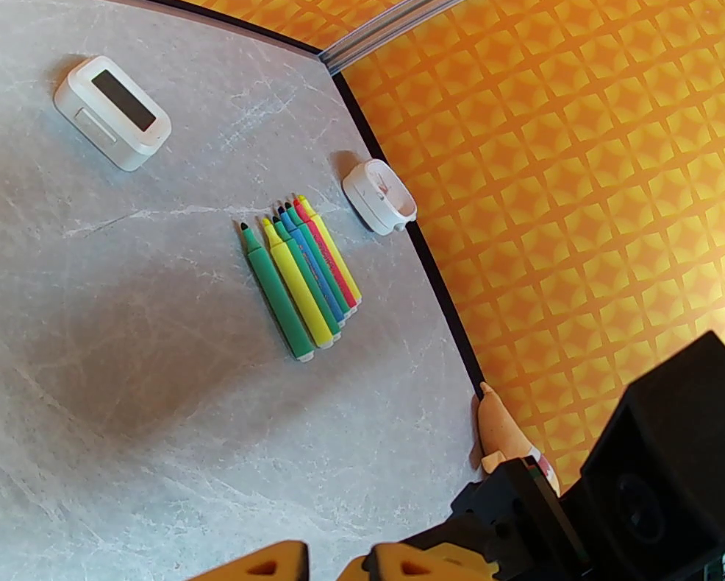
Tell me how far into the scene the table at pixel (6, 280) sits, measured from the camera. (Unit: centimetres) Close to 21.1 centimetres.
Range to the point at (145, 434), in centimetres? 25.5 centimetres, roughly.
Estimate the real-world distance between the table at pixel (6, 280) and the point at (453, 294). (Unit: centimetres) Roughly 67.3 centimetres in a straight line.
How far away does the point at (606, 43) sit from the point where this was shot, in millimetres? 606 millimetres from the camera.
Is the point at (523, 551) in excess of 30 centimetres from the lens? no
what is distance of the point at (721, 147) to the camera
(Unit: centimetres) I'd estimate 56.4 centimetres.
